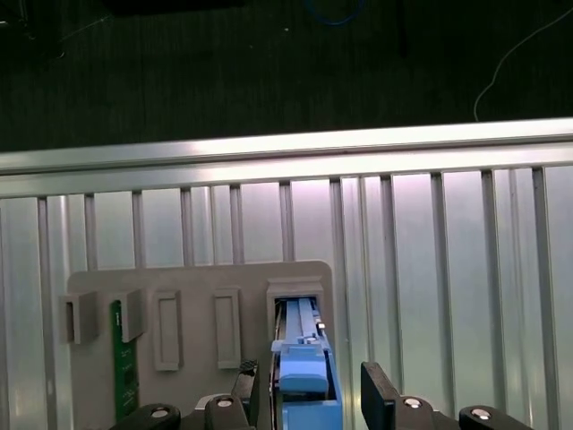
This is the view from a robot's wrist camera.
the disk @ (301, 358) z distance from camera = 13.1 cm
spatial distance point (209, 59) to the bench @ (447, 268) = 98.8 cm
the bench @ (447, 268) distance from viewpoint = 27.7 cm
estimated 3D distance, the disk @ (301, 358) to point (50, 180) = 26.0 cm
point (98, 211)-to-point (209, 59) depth gap = 76.2 cm
point (52, 270)-point (30, 66) closer to camera = Point (52, 270)
